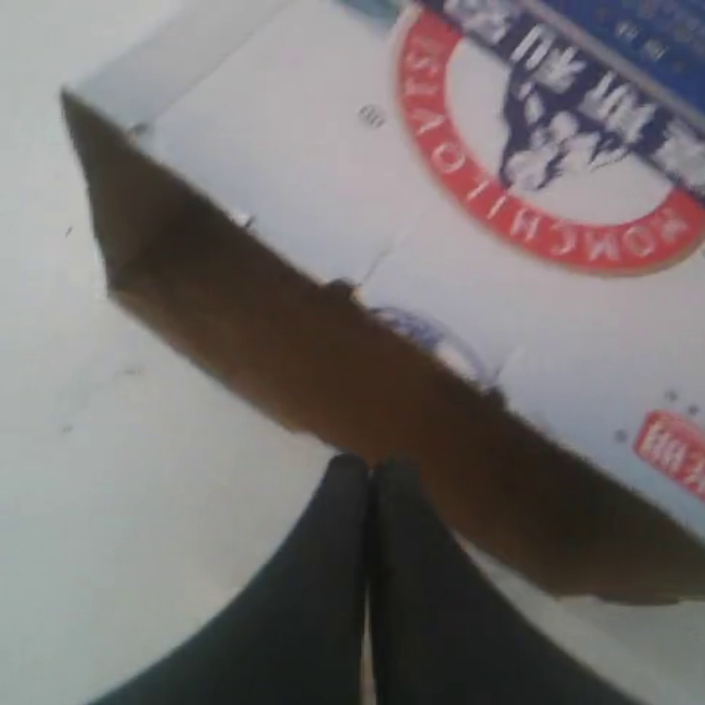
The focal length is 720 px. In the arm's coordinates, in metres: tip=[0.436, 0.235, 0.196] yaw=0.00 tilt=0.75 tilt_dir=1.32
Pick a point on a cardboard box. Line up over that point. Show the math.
Cardboard box: pixel (583, 204)
Spot straight below the gripper: (314, 537)
Error right in the image ≈ 0.083 m
Error up in the image ≈ 0.104 m
Image right, in the arm's axes = (cos(yaw), sin(yaw)) = (cos(0.00), sin(0.00)) = (1.000, 0.000)
Image up, in the arm's axes = (-sin(yaw), cos(yaw)) = (0.000, 1.000)
Move = error right × image right + error up × image up = 0.083 × (1.000, 0.000) + 0.104 × (0.000, 1.000) = (0.083, 0.104) m
Goal = tip + move = (0.436, 0.235) + (0.083, 0.104) = (0.519, 0.339) m
Distance to move = √(0.083² + 0.104²) = 0.133 m
Lined up before the move (within 0.02 m)? 0.133 ≥ 0.02, so no
